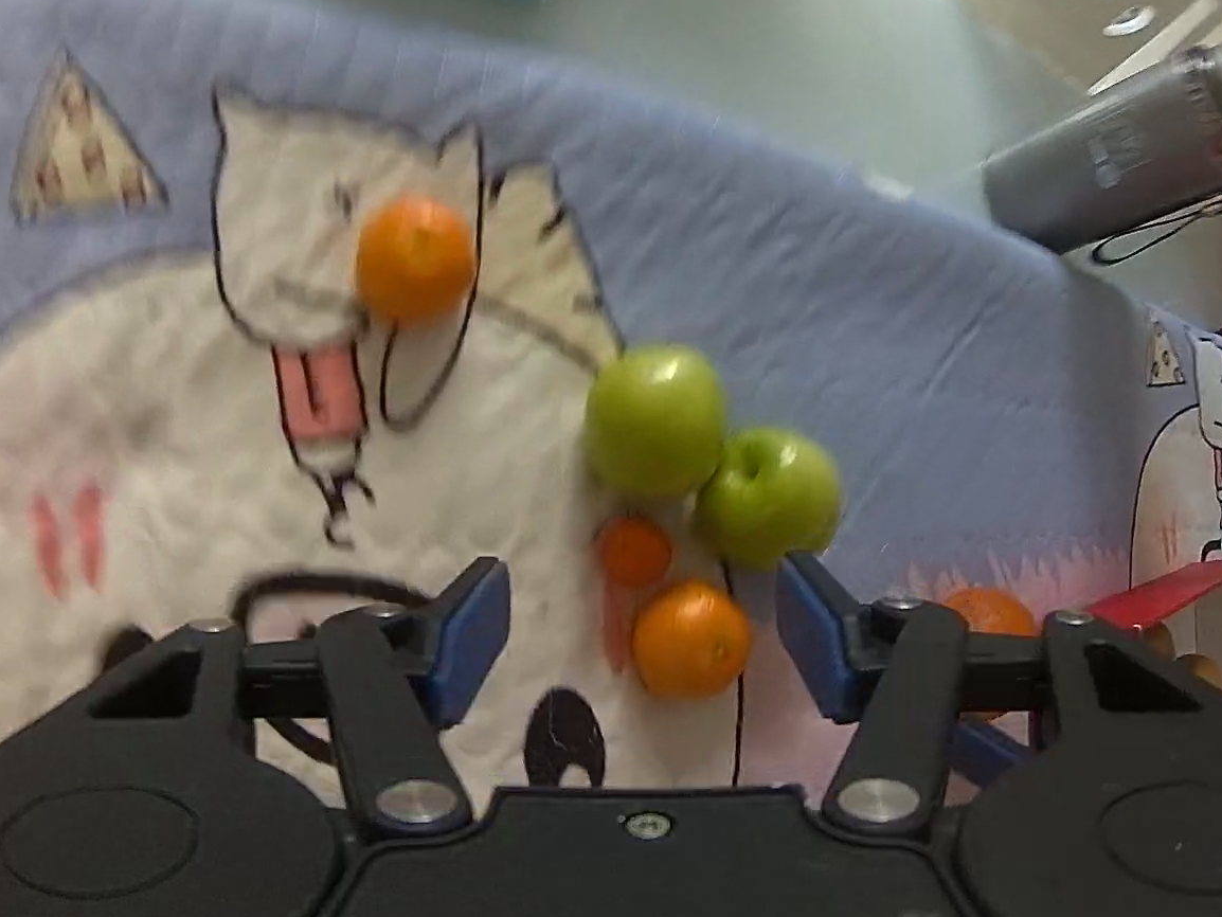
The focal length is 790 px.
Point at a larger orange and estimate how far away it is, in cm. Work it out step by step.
Position in the image: (693, 637)
Opposite edges: (632, 639), (751, 639)
Apparent size = 751 - 632 = 119 px
Physical size ≈ 3.8 cm
Depth = focal length * physical size / apparent size = 790 * 3.8 / 119 = 25.2 cm
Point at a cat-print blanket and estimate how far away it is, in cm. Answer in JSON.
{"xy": [99, 398], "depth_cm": 18.9}
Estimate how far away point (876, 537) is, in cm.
31.2
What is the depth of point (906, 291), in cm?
34.0
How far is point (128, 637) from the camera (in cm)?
18.0
